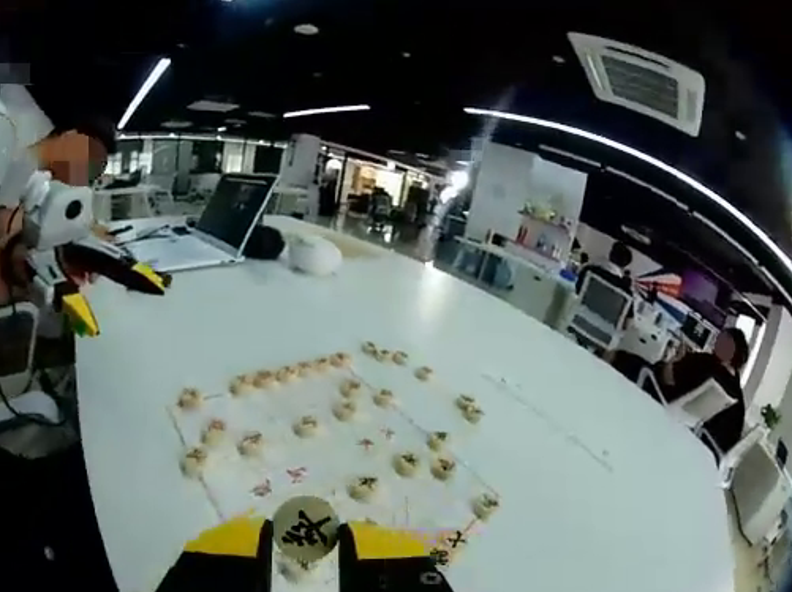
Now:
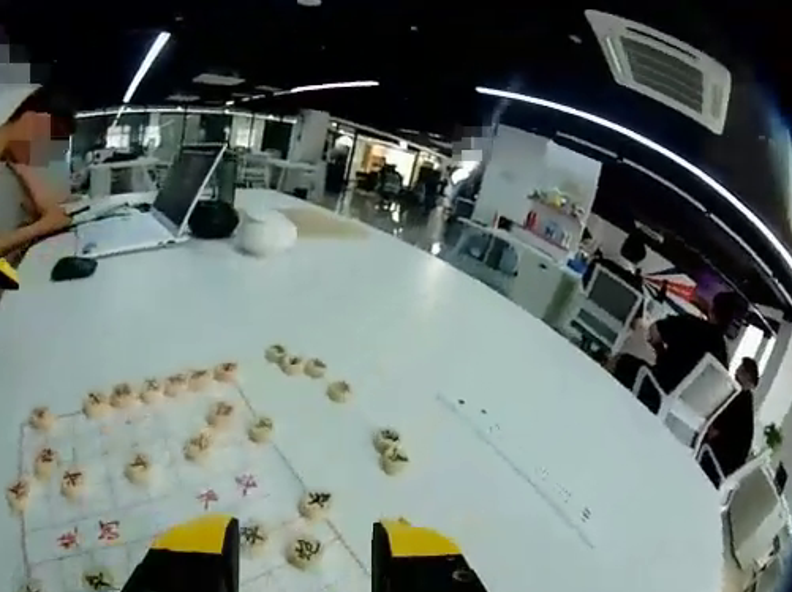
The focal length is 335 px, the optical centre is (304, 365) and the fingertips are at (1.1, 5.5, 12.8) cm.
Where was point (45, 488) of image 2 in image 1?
[221, 452]
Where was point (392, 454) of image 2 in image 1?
[472, 410]
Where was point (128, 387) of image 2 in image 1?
[269, 371]
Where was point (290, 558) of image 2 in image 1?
[436, 473]
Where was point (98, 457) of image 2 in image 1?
[265, 422]
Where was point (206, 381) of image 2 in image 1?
[326, 366]
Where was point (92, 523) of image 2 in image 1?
[278, 473]
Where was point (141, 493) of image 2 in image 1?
[314, 445]
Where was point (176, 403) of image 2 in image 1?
[309, 382]
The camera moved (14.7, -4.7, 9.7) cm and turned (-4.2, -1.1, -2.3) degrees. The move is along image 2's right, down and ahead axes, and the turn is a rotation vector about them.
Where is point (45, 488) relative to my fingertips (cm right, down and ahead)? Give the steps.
Same point in image 1: (221, 452)
Lens distortion: too large to triangulate
Estimated depth ≈ 20.8 cm
Right of the camera ≈ -22.3 cm
Down from the camera ≈ 10.6 cm
Offset = (right, down, depth) - fingertips = (-22.3, 10.6, 20.8) - (1.1, 5.5, 12.8) = (-23.4, 5.1, 8.0) cm
Between the fingers? no
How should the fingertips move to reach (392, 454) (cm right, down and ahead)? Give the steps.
Same point in image 1: (472, 410)
Lens distortion: too large to triangulate
Estimated depth ≈ 30.2 cm
Right of the camera ≈ 8.3 cm
Down from the camera ≈ 8.5 cm
Offset = (right, down, depth) - fingertips = (8.3, 8.5, 30.2) - (1.1, 5.5, 12.8) = (7.2, 3.0, 17.4) cm
Between the fingers? no
